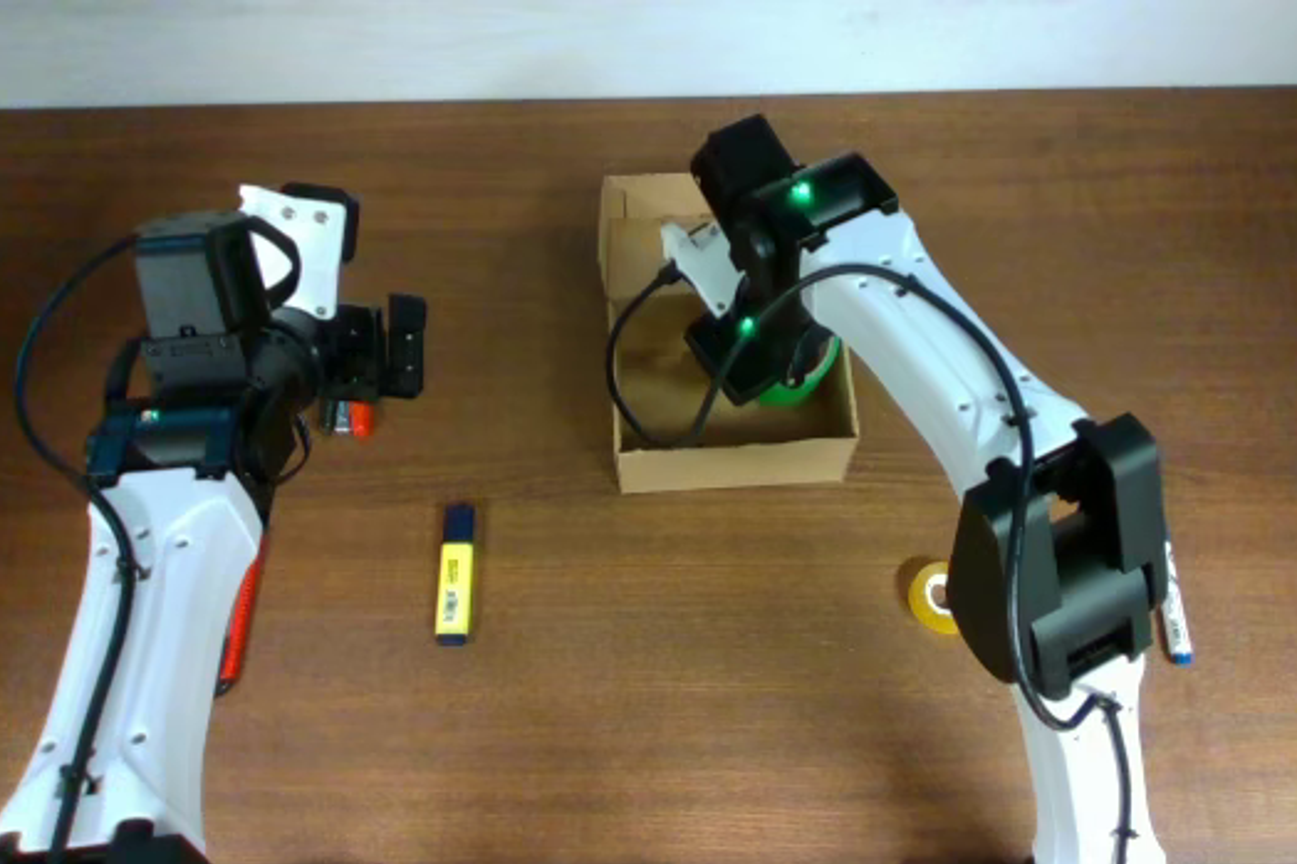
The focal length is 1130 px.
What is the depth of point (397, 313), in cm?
72.0
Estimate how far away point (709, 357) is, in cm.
79.5
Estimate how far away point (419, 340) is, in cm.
72.3
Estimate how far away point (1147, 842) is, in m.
0.66
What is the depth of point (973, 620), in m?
0.58
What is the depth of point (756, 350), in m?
0.78
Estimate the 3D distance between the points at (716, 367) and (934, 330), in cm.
24.2
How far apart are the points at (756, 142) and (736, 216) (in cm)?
4.8
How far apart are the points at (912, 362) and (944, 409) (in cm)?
3.1
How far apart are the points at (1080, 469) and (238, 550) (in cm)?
40.8
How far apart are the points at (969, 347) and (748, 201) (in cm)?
17.1
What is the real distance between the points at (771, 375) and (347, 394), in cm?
28.8
